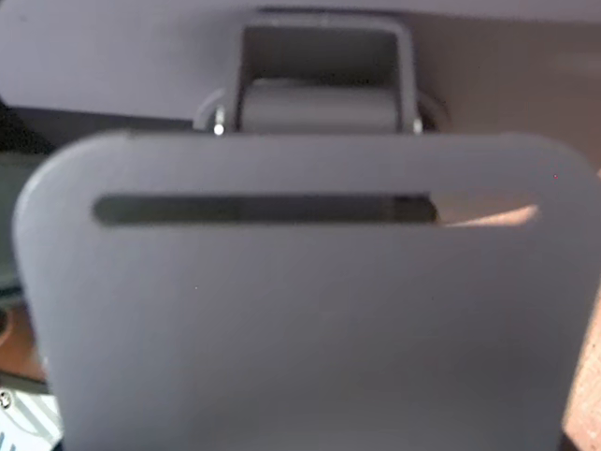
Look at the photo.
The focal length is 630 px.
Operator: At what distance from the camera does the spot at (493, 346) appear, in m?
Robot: Around 0.068 m.
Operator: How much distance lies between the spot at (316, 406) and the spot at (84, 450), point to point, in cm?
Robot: Roughly 2.6 cm in a straight line.
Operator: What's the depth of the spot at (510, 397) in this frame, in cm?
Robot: Maybe 7.2 cm.
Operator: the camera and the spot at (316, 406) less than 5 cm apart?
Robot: no
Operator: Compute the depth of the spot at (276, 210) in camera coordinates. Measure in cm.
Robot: I'd estimate 6.0 cm.
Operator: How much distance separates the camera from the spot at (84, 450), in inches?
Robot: Roughly 3.0 in from the viewpoint.
